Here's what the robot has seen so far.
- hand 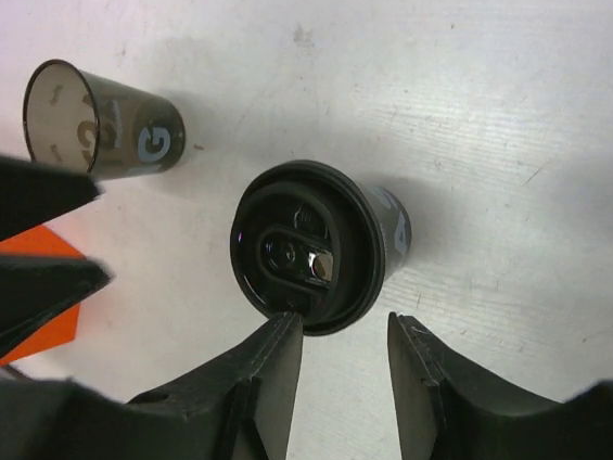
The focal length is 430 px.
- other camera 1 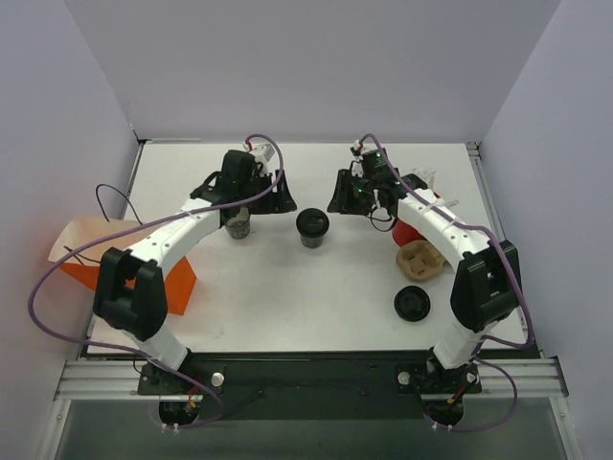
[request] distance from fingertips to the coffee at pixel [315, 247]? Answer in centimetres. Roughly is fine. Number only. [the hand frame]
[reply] 5
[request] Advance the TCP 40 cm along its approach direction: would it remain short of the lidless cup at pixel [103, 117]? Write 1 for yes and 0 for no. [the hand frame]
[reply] 0
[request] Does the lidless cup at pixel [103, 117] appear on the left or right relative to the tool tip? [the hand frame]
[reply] left
